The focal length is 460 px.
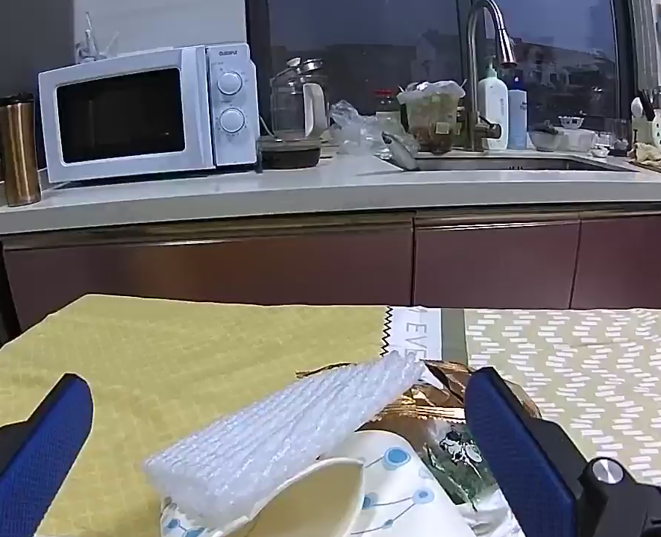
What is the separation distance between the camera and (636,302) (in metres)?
0.851

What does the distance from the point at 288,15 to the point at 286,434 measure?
4.401 ft

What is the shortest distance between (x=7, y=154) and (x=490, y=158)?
3.700ft

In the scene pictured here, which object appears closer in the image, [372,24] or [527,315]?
[527,315]

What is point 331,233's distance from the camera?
0.721 m

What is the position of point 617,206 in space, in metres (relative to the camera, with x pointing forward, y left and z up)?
(0.782, -0.579, 0.114)

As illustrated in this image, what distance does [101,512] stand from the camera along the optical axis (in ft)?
0.684

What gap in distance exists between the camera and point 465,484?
20.5cm

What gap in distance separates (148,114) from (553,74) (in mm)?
1380

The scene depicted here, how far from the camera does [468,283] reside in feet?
2.547

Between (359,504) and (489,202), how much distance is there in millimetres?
645

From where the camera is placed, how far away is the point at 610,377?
32.8 centimetres

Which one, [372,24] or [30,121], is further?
[372,24]

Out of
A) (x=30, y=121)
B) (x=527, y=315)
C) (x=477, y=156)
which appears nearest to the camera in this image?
(x=527, y=315)

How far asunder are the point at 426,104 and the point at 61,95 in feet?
2.892

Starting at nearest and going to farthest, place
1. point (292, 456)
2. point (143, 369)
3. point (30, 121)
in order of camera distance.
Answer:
point (292, 456) → point (143, 369) → point (30, 121)

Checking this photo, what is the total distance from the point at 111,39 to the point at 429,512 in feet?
3.891

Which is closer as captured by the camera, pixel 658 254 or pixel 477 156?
pixel 658 254

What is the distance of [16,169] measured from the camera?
2.166 feet

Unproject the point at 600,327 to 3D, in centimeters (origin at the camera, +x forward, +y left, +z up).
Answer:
(38.1, -26.0, -5.7)

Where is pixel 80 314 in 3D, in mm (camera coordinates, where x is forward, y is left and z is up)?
(449, 274, -53)

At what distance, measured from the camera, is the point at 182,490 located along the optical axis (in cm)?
14.7

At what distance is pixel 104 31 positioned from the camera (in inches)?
37.90
